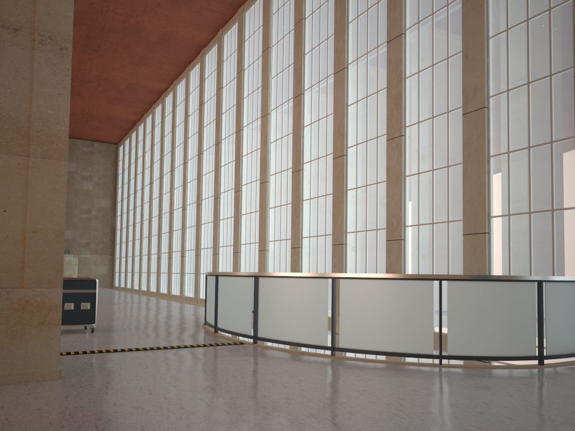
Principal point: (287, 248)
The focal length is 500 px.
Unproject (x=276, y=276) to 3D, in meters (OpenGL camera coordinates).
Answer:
(-0.26, -0.67, -11.58)

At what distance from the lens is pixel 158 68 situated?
125 ft

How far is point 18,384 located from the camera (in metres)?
7.51

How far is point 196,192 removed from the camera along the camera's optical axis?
3462 centimetres

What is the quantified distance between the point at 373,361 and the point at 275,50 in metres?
19.9

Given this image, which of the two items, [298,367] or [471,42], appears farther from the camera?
[471,42]

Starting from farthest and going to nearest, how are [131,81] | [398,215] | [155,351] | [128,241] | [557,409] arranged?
[128,241]
[131,81]
[398,215]
[155,351]
[557,409]

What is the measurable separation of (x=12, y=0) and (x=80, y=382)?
611cm

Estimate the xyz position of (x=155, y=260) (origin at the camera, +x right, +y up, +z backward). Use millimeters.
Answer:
(-11636, -1116, -43909)

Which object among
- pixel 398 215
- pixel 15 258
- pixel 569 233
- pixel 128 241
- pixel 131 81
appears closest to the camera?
pixel 15 258

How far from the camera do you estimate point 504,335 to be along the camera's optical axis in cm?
960

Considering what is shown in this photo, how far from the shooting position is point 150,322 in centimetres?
1722

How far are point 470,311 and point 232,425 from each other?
580 centimetres

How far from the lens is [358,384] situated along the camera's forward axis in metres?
7.86

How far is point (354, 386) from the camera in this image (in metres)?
7.69

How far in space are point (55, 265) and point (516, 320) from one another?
8.41 meters

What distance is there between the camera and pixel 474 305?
31.5 feet

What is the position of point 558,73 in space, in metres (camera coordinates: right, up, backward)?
(6.60, 4.25, -12.07)

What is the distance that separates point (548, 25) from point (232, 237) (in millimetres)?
20025

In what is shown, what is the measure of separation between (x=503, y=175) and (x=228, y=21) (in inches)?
914

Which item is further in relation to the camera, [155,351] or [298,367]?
[155,351]

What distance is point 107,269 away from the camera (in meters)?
59.8

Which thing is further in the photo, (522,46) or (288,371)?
(522,46)
